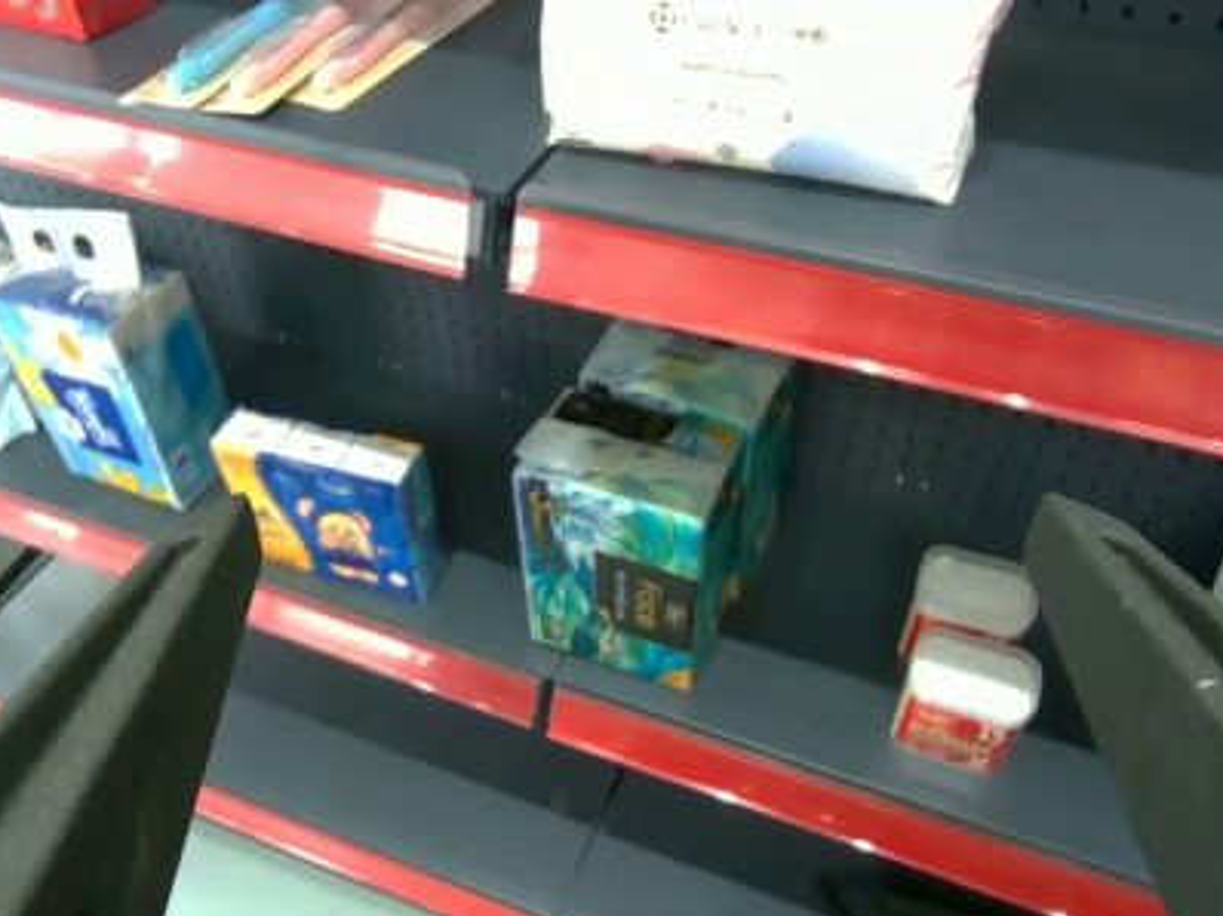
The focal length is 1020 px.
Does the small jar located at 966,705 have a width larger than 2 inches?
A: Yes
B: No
A
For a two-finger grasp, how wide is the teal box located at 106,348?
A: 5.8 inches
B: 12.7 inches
A
